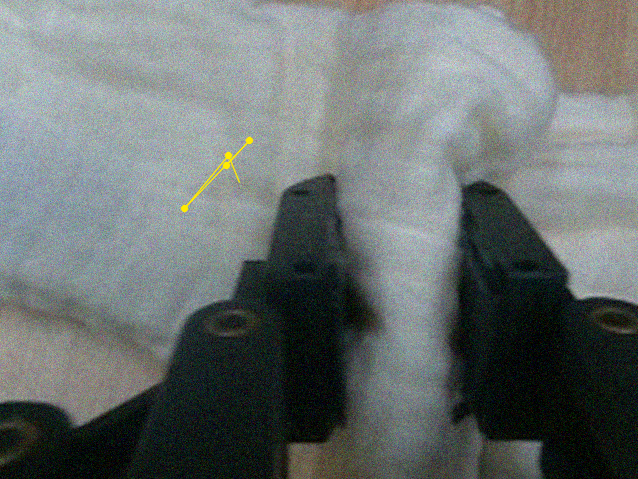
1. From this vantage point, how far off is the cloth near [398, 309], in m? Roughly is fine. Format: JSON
{"answer_m": 0.09}
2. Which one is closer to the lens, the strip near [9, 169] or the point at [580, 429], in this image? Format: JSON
{"answer": "point at [580, 429]"}
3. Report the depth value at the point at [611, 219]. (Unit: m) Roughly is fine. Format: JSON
{"answer_m": 0.10}
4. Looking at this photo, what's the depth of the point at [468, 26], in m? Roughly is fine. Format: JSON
{"answer_m": 0.10}
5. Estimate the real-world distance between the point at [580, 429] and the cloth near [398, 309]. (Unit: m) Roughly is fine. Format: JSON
{"answer_m": 0.03}
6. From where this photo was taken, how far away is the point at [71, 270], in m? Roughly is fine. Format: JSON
{"answer_m": 0.10}
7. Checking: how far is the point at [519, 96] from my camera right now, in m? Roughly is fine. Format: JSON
{"answer_m": 0.10}
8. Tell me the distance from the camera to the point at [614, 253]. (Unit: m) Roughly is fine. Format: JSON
{"answer_m": 0.10}
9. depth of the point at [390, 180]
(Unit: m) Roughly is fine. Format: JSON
{"answer_m": 0.09}
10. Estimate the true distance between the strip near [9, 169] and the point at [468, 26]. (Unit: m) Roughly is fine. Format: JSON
{"answer_m": 0.08}
